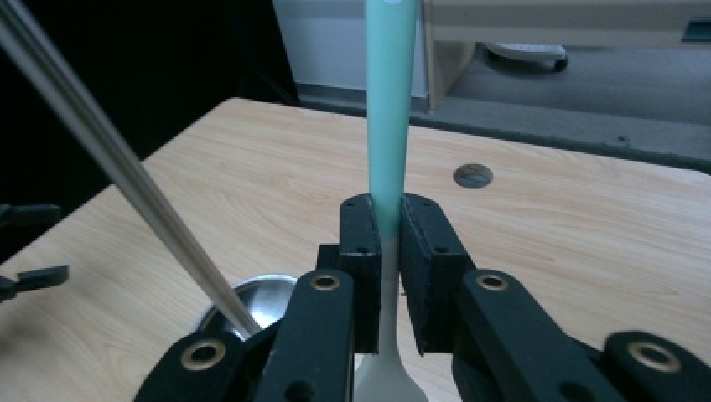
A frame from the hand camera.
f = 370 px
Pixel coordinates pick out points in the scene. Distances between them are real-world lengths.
> What is the direct line distance between the spot at pixel (473,151) and the spot at pixel (388,89)? Roughly is fine. Answer in a sentence.
The actual distance between the spot at pixel (473,151) and the spot at pixel (388,89) is close to 45 cm.
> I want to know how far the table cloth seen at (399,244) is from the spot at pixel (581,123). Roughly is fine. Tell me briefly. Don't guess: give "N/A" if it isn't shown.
N/A
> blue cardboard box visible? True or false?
false
> is the spot at pixel (322,164) closer than 35 cm to the camera
True or false?
false
